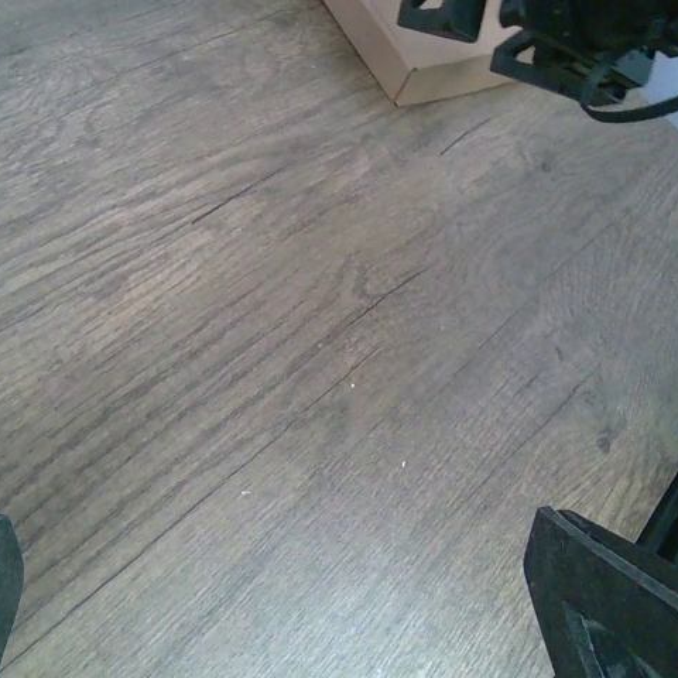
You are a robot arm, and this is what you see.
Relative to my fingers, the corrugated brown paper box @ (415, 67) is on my right.
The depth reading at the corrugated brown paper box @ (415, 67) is 37.1 cm.
